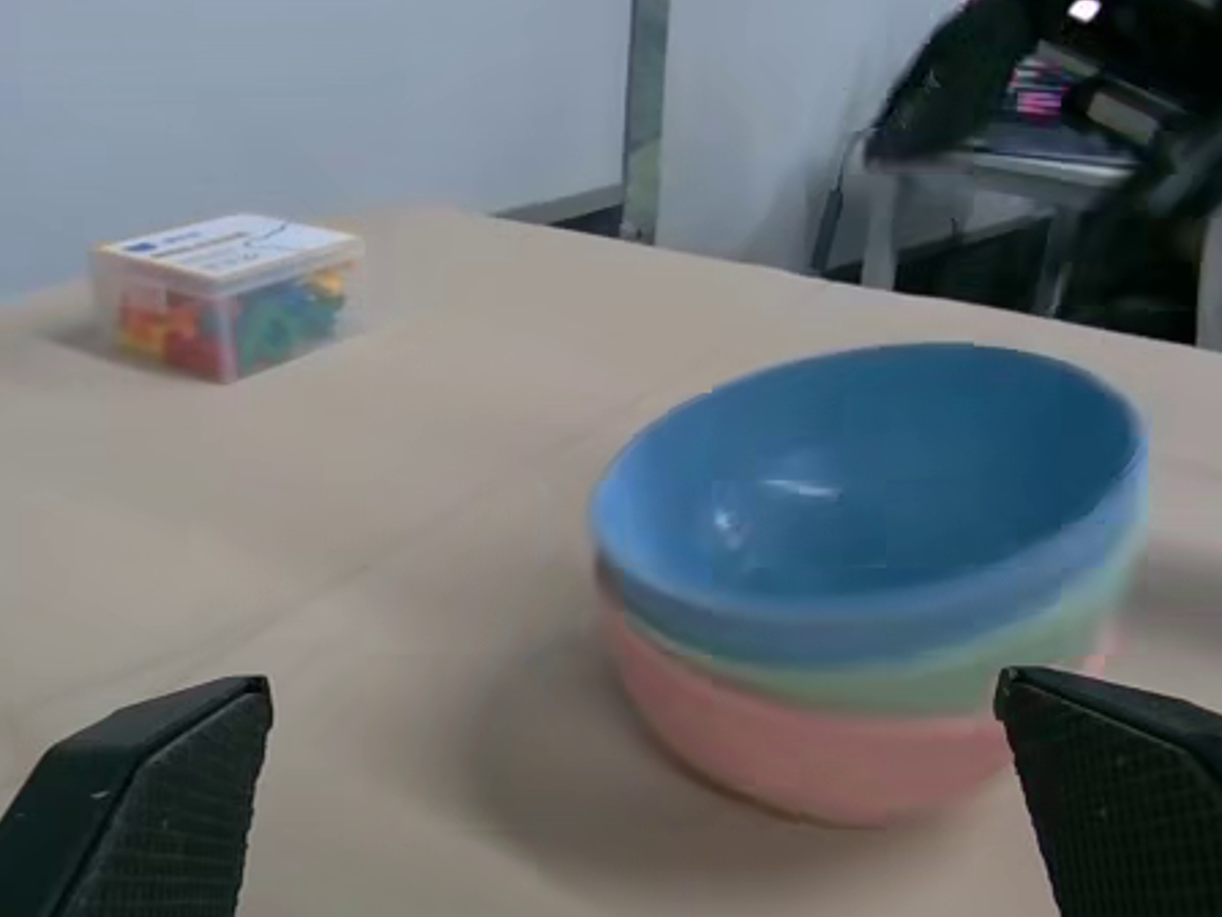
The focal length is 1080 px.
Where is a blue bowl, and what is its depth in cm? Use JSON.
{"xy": [879, 492], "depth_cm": 32.6}
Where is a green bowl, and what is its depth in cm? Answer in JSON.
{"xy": [947, 672], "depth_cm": 23.1}
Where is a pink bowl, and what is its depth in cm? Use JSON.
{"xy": [827, 754], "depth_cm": 25.3}
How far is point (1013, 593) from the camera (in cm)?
22.5
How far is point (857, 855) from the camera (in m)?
0.275
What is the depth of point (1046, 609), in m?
0.230
